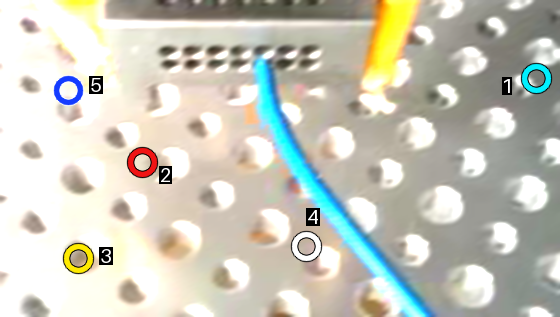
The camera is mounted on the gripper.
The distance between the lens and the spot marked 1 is 0.19 m.
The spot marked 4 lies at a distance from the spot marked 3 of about 0.05 m.
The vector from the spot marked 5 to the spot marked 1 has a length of 0.12 m.
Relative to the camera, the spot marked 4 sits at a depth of 0.16 m.
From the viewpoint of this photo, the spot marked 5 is 0.19 m away.
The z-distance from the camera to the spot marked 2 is 0.17 m.
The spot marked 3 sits 0.16 m from the camera.
